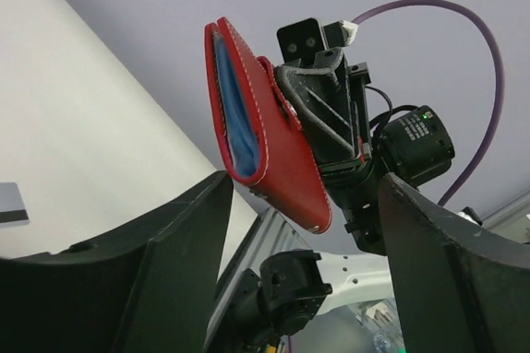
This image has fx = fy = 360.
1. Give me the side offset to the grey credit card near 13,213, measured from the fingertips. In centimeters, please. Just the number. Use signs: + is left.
+30.1
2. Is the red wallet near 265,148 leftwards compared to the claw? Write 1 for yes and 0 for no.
1
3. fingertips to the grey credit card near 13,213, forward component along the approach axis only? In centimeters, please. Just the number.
9.3
